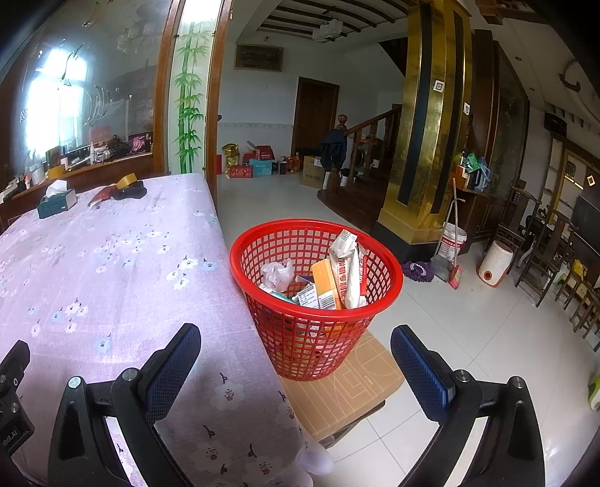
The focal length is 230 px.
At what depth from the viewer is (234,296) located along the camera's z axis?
236mm

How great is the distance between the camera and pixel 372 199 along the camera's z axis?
2.432m

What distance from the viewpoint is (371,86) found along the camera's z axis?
4.029 metres

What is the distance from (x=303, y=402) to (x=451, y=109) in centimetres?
197.8

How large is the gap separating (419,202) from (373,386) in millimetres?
1650

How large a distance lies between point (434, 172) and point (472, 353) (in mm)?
1323

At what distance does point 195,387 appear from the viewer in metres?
0.136

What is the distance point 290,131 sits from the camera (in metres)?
4.189

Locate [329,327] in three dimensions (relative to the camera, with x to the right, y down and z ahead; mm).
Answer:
(33, 68, 219)

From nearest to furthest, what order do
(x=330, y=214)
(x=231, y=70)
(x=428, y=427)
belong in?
(x=428, y=427)
(x=330, y=214)
(x=231, y=70)

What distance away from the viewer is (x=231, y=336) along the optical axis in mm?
188

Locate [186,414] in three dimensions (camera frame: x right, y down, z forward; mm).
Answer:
(-73, 104, 115)

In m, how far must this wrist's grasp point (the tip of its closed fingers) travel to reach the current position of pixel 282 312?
0.087

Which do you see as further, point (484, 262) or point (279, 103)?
point (279, 103)

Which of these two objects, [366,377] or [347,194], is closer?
[366,377]

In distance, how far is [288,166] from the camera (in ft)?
13.987

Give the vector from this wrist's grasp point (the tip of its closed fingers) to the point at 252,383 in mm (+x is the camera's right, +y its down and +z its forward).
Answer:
(-33, 56, 22)

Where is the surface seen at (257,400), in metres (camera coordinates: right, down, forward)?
(-0.027, 0.100, 0.139)

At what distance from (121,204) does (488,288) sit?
2.688 m

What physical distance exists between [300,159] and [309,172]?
1153mm

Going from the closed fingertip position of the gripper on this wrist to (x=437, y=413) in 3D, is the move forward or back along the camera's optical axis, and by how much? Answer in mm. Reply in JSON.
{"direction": "back", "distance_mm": 75}

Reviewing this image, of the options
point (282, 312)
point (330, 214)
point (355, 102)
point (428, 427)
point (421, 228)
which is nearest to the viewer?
point (282, 312)

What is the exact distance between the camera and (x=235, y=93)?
11.136 ft

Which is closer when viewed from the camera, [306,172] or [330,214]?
[330,214]

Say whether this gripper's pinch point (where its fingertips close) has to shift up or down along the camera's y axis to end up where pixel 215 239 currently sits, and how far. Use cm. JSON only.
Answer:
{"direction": "up", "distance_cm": 6.6}

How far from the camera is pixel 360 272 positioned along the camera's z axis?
0.283 meters

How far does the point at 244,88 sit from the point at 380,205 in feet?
11.250
